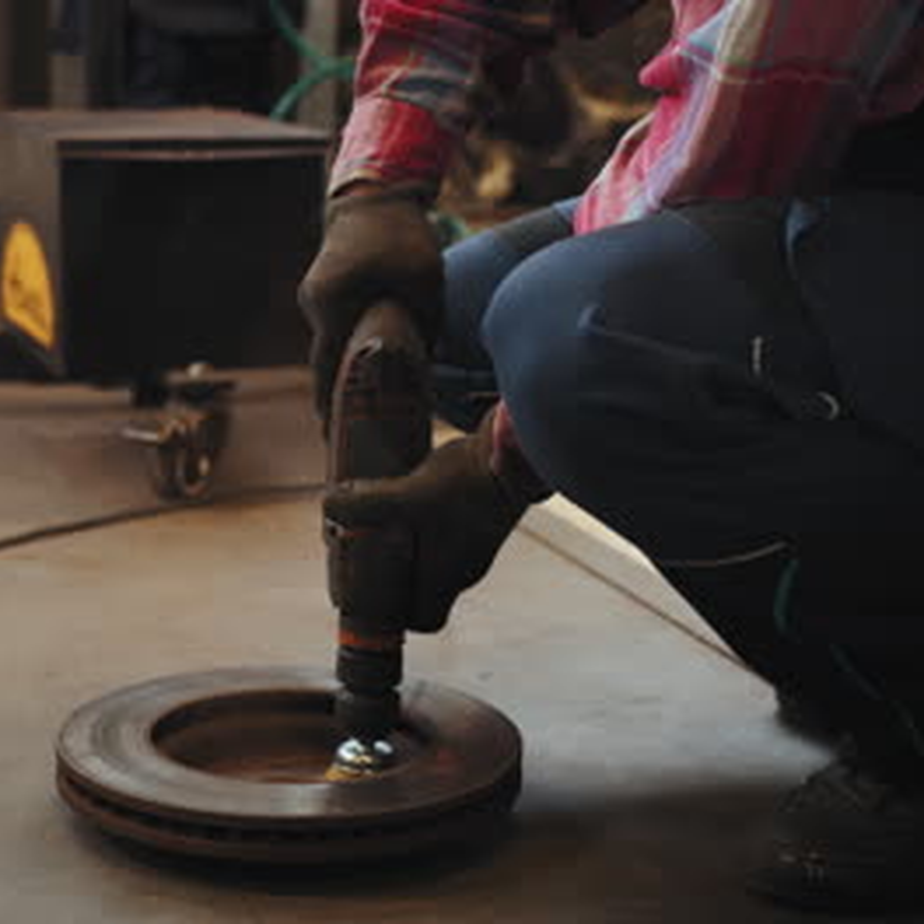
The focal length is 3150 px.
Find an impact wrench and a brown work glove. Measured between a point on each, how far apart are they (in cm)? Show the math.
Impact wrench: at (372, 554), depth ≈ 202.4 cm
Brown work glove: at (372, 271), depth ≈ 206.2 cm
Gap across the image ≈ 18.4 cm
Depth gap = 206.2 - 202.4 = 3.8 cm
Straight-line distance = sqrt(gap across the image^2 + depth gap^2) = sqrt(18.4^2 + 3.8^2) = 18.8 cm
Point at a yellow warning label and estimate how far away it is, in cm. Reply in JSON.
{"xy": [29, 285], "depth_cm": 311.2}
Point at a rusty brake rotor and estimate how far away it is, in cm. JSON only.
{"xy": [281, 771], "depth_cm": 217.0}
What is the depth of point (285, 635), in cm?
247.5
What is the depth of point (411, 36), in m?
2.145
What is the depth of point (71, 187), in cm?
292.1
